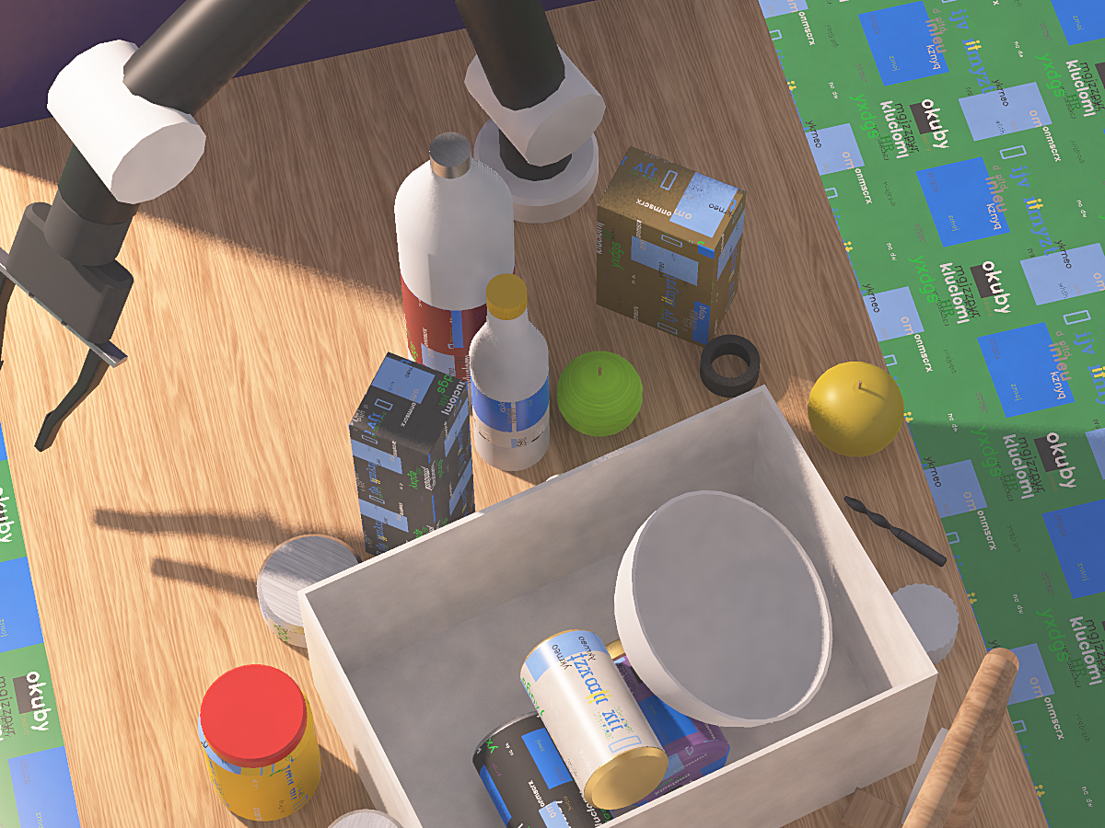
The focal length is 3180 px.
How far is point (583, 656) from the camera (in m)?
2.29
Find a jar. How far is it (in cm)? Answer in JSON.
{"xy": [260, 742], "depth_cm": 228.0}
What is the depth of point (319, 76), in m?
2.69
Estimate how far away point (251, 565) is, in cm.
247.6
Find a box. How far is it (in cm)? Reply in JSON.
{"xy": [668, 247], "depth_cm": 245.4}
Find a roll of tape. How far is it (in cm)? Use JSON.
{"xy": [734, 349], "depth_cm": 255.4}
